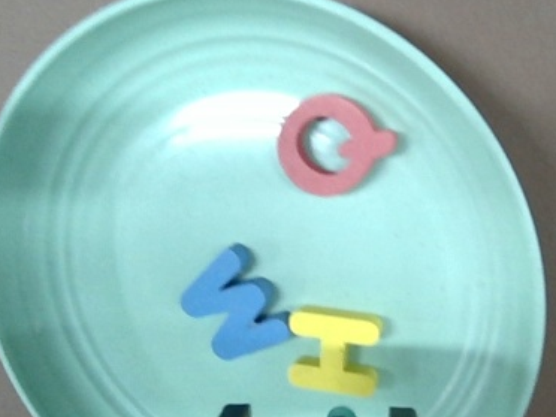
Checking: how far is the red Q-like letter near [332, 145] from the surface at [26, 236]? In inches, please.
4.8 in.
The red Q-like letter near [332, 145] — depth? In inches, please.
7.5 in.
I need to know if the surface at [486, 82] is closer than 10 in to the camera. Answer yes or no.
Yes.
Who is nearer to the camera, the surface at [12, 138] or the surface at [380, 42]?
The surface at [380, 42].
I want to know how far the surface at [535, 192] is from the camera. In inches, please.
7.0 in.
